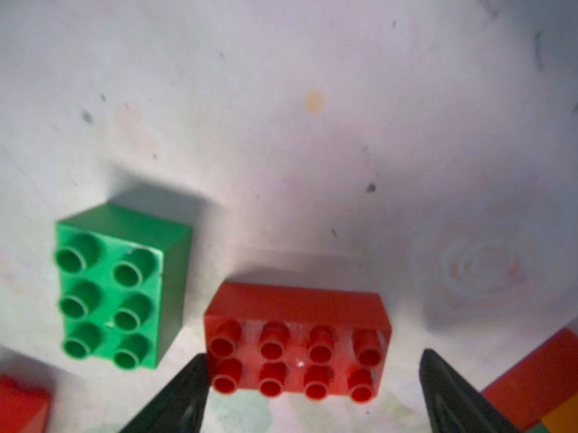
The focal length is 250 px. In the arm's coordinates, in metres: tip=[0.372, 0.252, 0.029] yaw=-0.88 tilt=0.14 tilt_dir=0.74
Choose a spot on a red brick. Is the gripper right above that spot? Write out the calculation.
Red brick: pixel (297, 347)
Spot straight below the gripper: (309, 362)
Error right in the picture: about -0.005 m
Error up in the picture: about 0.010 m
Picture right, in the arm's axes = (cos(yaw), sin(yaw)) = (cos(-0.88), sin(-0.88)) = (0.637, -0.771)
Picture up, in the arm's axes = (-sin(yaw), cos(yaw)) = (0.771, 0.637)
Move = error right * picture right + error up * picture up = -0.005 * (0.637, -0.771) + 0.010 * (0.771, 0.637) = (0.005, 0.010) m
New position = tip + move = (0.372, 0.252) + (0.005, 0.010) = (0.377, 0.262) m
Distance to move = sqrt(0.005^2 + 0.010^2) = 0.011 m
Lined up (within 0.02 m)? 0.011 < 0.02, so yes
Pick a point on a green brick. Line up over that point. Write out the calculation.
Green brick: pixel (119, 293)
Spot straight below the gripper: (309, 362)
Error right in the picture: about -0.063 m
Error up in the picture: about 0.030 m
Picture right, in the arm's axes = (cos(yaw), sin(yaw)) = (cos(-0.88), sin(-0.88)) = (0.637, -0.771)
Picture up, in the arm's axes = (-sin(yaw), cos(yaw)) = (0.771, 0.637)
Move = error right * picture right + error up * picture up = -0.063 * (0.637, -0.771) + 0.030 * (0.771, 0.637) = (-0.017, 0.068) m
New position = tip + move = (0.372, 0.252) + (-0.017, 0.068) = (0.355, 0.320) m
Distance to move = sqrt((-0.017)^2 + 0.068^2) = 0.070 m
Lined up before moving (within 0.02 m)? 0.070 >= 0.02, so no
